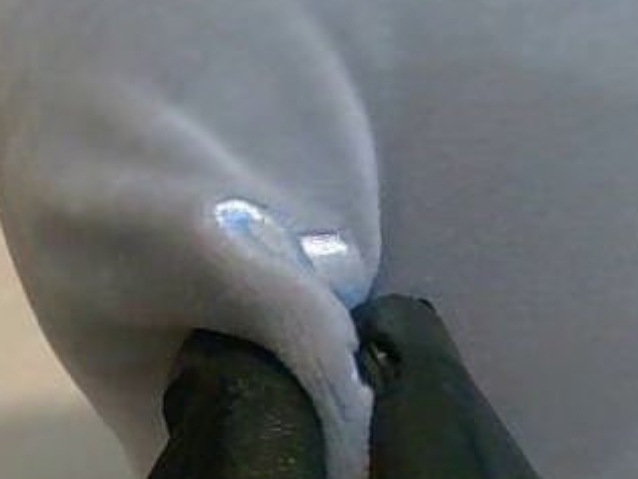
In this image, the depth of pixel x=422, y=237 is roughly 113 millimetres.
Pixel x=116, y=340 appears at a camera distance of 103 millimetres.
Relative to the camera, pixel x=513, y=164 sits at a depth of 117 millimetres.
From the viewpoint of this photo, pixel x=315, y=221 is 97 millimetres away.
